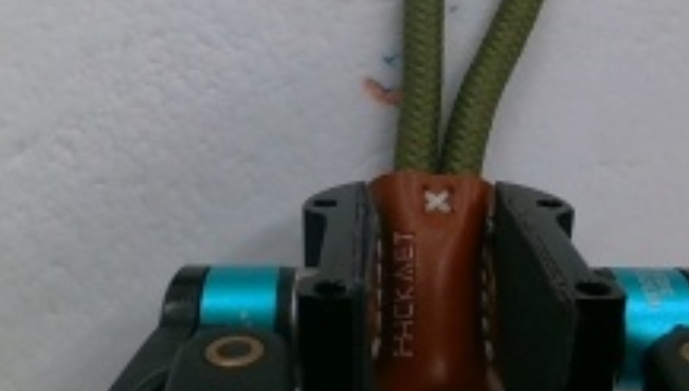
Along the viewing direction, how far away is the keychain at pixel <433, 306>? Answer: Estimated at 9.1 cm.
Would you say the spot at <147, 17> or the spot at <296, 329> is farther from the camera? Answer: The spot at <147, 17> is further away.
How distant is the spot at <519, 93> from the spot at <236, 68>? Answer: It comes to 5.1 cm.
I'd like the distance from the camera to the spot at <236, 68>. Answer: I'd estimate 12.4 cm.
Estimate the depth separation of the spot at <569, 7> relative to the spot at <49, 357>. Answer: Looks like 2.4 cm.
